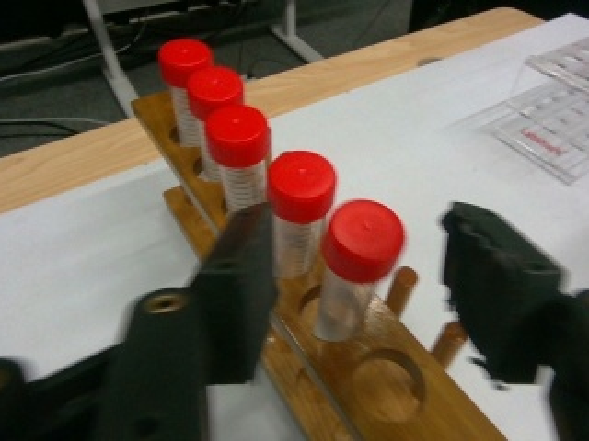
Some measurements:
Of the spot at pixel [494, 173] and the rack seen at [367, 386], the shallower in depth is the rack seen at [367, 386].
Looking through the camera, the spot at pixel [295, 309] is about 13.9 centimetres away.
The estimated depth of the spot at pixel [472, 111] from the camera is 37.3 centimetres.
